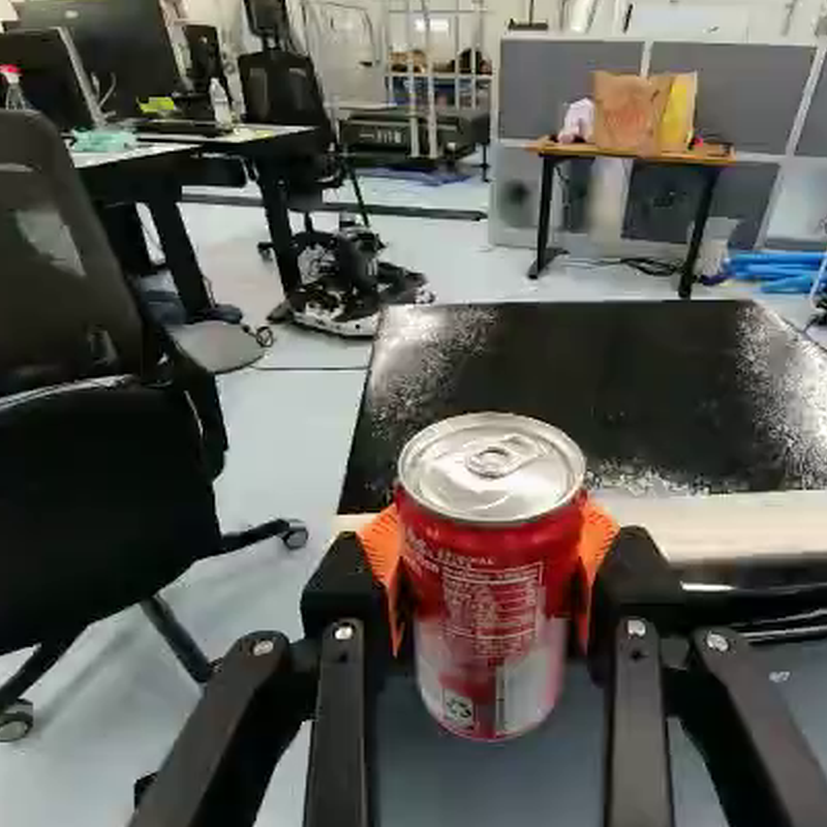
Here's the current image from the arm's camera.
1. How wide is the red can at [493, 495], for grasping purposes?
about 1.9 inches
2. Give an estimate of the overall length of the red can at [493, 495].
about 4.6 inches
